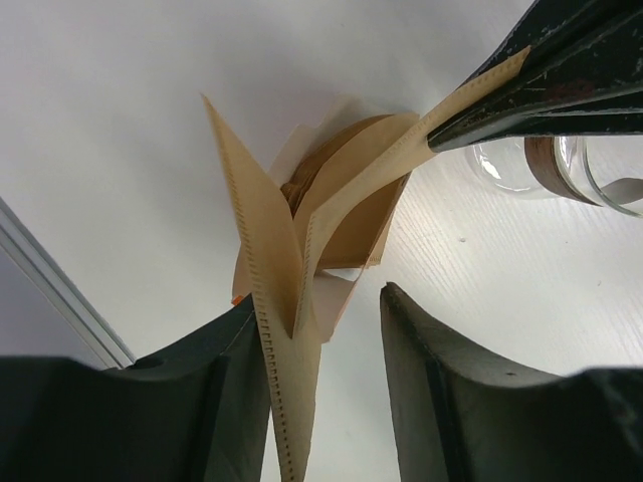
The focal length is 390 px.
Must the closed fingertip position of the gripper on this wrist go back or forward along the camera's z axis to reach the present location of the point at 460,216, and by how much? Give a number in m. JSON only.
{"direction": "forward", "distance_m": 0.158}

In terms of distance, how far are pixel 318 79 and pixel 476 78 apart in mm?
189

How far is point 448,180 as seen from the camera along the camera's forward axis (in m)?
0.301

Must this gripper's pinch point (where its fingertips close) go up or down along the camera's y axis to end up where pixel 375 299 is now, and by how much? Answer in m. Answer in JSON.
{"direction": "down", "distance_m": 0.029}

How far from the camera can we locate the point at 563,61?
98mm

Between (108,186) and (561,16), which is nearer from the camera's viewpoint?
(561,16)

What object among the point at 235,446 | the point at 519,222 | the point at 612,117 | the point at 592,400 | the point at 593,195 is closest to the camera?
the point at 592,400

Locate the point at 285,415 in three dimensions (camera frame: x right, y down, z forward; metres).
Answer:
(-0.011, 0.046, 0.103)

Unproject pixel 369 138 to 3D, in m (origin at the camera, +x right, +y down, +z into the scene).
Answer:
(0.026, -0.062, 0.236)

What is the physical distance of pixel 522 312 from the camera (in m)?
0.326

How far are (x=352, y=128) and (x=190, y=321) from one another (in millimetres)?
212

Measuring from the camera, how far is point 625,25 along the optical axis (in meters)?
0.084

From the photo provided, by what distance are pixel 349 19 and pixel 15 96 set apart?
258 millimetres

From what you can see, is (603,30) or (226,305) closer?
(603,30)

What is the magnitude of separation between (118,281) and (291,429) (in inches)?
11.02

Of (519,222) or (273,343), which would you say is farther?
(519,222)

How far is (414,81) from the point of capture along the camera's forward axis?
284 mm

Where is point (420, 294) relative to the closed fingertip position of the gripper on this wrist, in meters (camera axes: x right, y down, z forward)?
(0.077, 0.025, 0.175)

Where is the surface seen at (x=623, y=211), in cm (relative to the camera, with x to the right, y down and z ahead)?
(13.2, -1.4, 17.3)

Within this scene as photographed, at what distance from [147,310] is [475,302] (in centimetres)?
27.9

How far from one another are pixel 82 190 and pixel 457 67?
0.304 m

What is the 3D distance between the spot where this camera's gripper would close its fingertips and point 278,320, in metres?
0.042

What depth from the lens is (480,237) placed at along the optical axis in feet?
1.021

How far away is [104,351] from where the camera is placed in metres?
0.378

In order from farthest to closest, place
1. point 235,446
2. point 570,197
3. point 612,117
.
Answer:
point 570,197 → point 612,117 → point 235,446

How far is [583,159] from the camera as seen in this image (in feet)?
0.550

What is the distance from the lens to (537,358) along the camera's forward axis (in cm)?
33.6
